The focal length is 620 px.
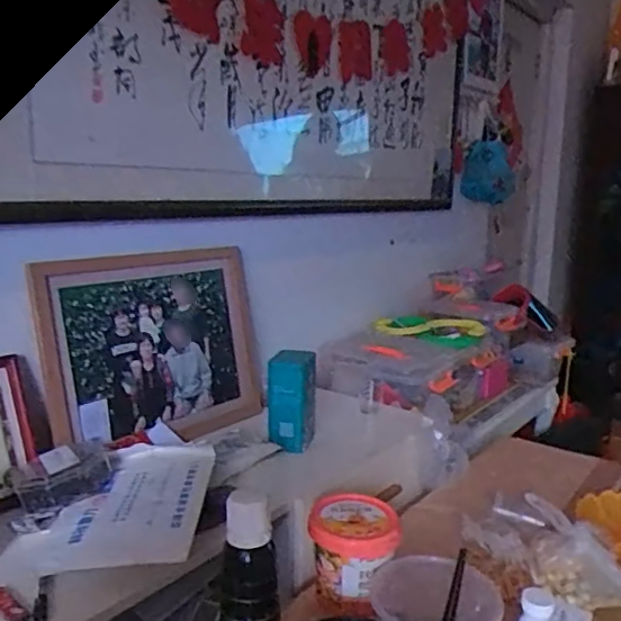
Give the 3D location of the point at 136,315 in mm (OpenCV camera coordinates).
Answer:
(-330, 10, 1187)

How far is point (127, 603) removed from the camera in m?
0.77

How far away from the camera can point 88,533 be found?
0.84 metres

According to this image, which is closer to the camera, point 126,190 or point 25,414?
point 25,414

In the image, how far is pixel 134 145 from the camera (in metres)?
1.13

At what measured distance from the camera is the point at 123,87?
3.621 feet

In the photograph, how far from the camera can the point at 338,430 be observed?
1.35 metres

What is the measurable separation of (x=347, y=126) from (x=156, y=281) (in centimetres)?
73.1

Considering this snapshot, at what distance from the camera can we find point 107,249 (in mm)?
1125

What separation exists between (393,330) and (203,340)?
0.64 m

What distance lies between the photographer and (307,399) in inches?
47.58

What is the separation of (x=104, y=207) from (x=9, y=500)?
1.659 feet

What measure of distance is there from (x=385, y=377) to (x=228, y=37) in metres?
0.82

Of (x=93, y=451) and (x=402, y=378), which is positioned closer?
(x=93, y=451)

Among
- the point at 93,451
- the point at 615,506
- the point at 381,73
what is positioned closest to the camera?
the point at 93,451

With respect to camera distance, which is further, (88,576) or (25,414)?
(25,414)

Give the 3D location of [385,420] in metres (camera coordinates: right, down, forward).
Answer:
(0.168, 0.246, 1.403)

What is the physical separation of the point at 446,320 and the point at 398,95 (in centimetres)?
65.5

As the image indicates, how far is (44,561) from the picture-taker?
804 millimetres

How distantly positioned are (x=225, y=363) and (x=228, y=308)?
4.75 inches

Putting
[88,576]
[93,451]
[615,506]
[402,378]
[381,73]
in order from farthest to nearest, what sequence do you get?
[381,73] → [402,378] → [615,506] → [93,451] → [88,576]

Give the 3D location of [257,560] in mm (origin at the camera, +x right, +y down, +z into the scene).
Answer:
(-61, 288, 718)

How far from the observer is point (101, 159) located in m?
1.09
